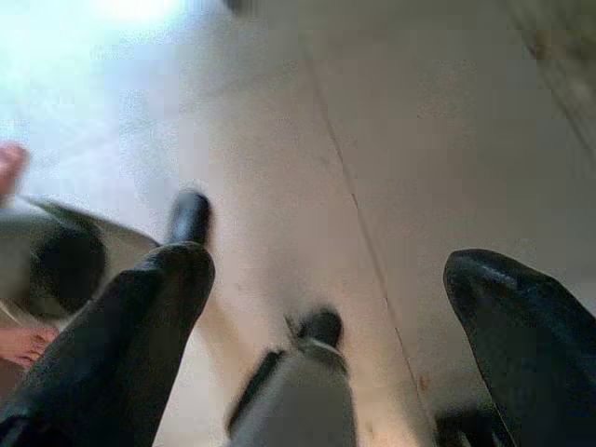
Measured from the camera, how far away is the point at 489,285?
8.1cm

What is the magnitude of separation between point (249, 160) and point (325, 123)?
13.8 cm

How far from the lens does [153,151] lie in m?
0.650

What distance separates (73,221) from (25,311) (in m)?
0.072

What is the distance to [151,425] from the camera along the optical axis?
0.073 m

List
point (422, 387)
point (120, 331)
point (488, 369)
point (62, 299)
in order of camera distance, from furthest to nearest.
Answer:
point (422, 387), point (62, 299), point (488, 369), point (120, 331)

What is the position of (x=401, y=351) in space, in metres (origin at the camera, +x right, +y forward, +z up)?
(0.162, 0.587, -0.206)

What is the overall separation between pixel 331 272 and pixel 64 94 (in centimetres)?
57.5

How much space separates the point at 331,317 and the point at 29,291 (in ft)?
1.463

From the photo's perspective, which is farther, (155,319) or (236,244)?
(236,244)

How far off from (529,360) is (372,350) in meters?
0.561

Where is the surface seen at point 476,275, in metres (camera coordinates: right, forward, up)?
(0.041, 0.086, -0.013)

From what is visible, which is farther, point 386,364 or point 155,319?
point 386,364

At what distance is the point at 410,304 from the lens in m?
0.582

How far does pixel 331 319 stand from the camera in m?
0.601

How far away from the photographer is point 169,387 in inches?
3.17

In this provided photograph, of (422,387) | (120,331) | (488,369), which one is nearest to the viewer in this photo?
(120,331)

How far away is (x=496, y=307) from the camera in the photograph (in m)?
0.079

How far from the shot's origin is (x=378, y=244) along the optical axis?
58.9 cm

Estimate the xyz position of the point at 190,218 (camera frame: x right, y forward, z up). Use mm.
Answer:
(-176, 616, 2)

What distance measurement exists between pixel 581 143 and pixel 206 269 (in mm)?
661

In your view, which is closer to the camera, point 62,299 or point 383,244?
point 62,299

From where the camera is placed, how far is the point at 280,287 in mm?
619
